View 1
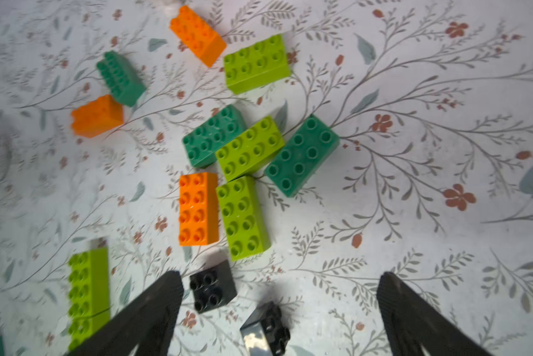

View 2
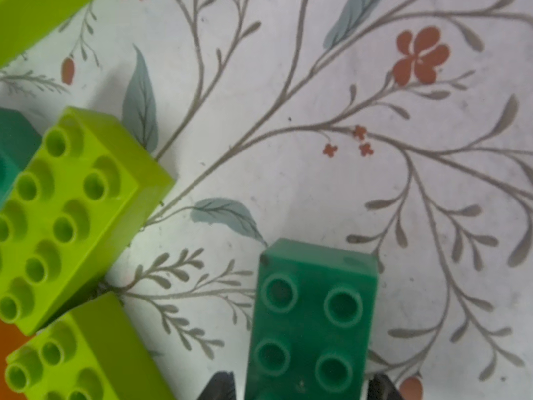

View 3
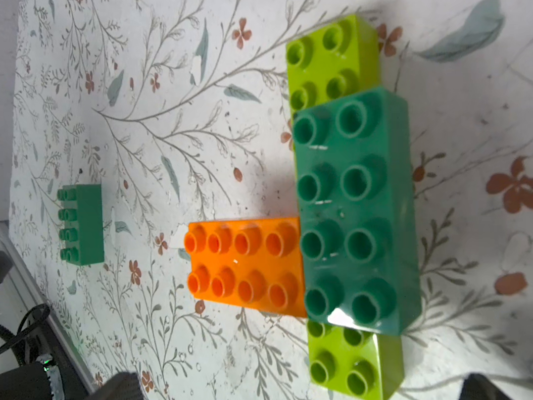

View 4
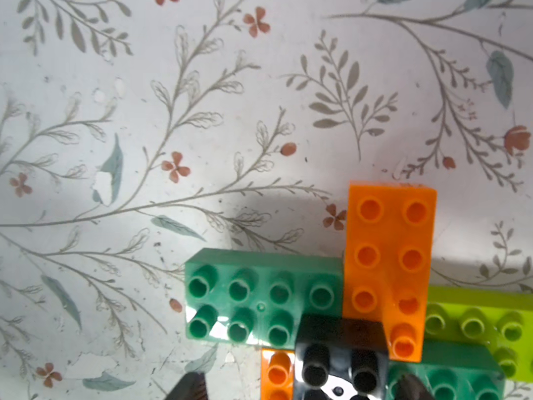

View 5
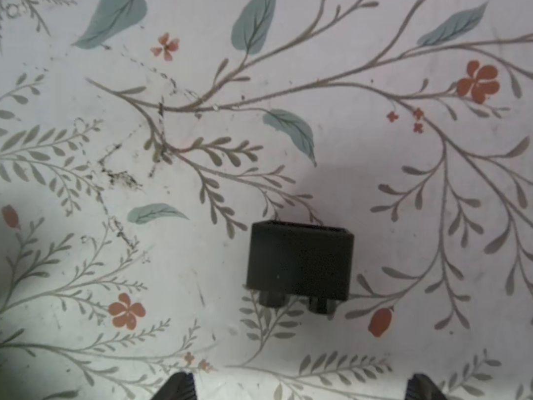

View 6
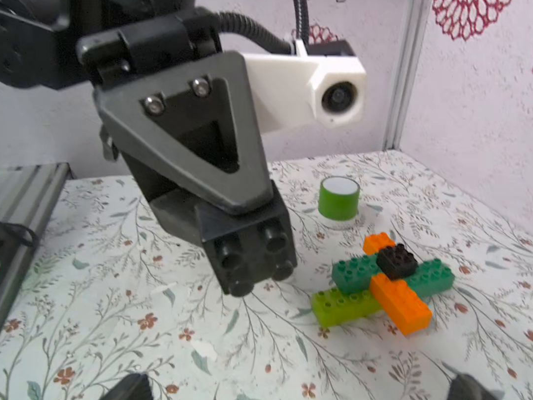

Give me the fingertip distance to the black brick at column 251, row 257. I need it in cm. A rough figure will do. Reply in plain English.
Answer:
Around 4 centimeters, I'd say.
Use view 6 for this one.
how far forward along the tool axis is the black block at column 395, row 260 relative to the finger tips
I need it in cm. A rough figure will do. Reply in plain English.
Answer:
I'd say 24 centimeters.
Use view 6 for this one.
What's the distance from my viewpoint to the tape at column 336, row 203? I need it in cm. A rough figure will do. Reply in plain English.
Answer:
Looks like 50 centimeters.
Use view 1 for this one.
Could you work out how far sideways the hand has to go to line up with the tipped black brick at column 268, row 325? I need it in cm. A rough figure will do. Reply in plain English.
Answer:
That's 1 centimeter left.
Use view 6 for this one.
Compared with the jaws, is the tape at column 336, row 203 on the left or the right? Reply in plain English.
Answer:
Right, judging by the image.
